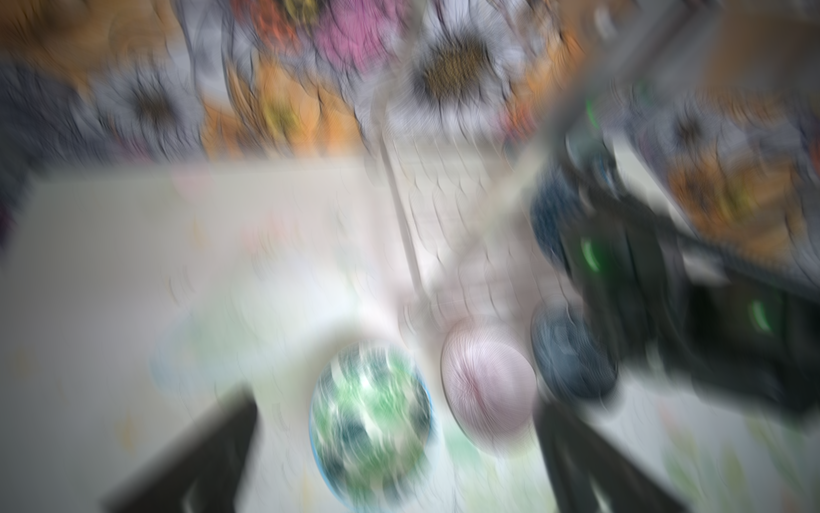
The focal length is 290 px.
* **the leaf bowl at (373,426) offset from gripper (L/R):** 2.7 centimetres to the left
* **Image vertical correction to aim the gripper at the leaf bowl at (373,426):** Down
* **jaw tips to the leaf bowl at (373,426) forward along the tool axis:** 14.2 centimetres
